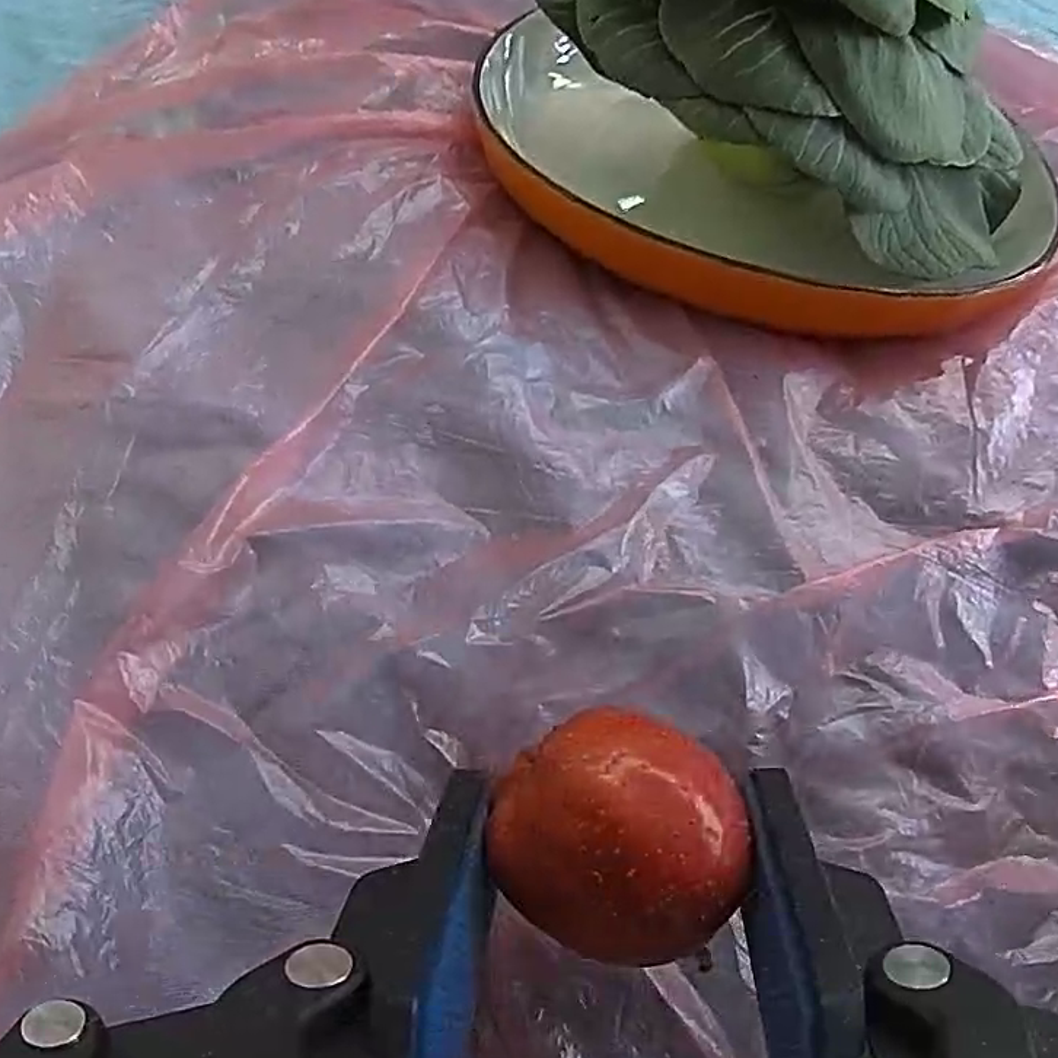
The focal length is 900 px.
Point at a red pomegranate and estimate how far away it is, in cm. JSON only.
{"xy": [615, 834], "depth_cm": 9.6}
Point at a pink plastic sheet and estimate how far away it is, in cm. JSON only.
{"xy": [315, 488], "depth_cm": 14.7}
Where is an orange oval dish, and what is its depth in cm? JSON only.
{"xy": [745, 280], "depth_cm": 18.3}
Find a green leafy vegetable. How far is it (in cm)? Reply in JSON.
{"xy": [781, 5], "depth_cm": 17.1}
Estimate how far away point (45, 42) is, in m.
0.24
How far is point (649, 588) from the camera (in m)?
0.15
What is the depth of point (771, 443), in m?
0.17
